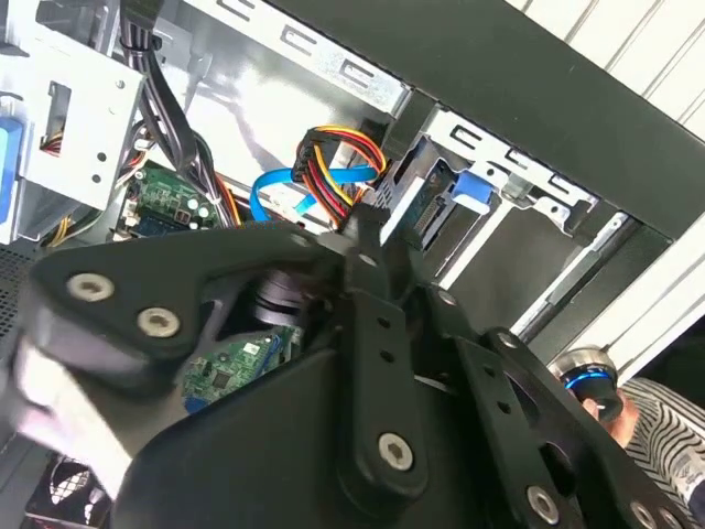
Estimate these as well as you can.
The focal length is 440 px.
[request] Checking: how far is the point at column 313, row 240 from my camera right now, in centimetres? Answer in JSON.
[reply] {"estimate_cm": 11.8}
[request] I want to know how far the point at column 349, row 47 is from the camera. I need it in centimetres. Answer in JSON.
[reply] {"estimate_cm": 14.3}
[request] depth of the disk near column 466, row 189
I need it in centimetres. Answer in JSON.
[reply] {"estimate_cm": 18.5}
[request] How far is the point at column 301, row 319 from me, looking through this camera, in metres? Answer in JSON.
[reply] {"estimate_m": 0.109}
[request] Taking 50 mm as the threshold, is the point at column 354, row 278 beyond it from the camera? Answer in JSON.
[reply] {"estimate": true}
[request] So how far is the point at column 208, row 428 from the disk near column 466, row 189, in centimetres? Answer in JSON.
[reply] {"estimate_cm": 15.2}
